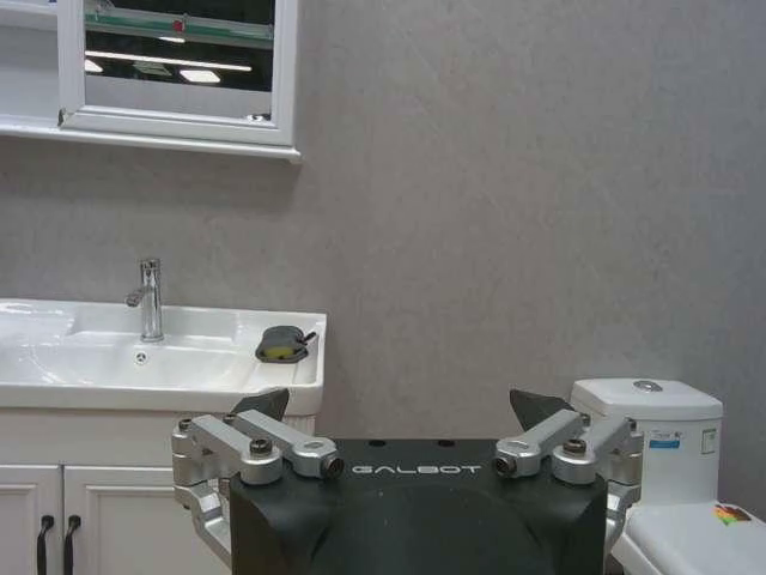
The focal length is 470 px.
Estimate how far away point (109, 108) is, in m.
0.94
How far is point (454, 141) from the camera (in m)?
1.07
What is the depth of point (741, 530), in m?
1.00
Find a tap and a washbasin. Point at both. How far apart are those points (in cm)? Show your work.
Tap: pixel (145, 296), depth ≈ 100.5 cm
Washbasin: pixel (70, 353), depth ≈ 98.0 cm
Difference across the image ≈ 19.2 cm
Depth difference = 100.5 − 98.0 = 2.5 cm
Total distance = √(difference across the image² + depth difference²) = √(19.2² + 2.5²) = 19.4 cm
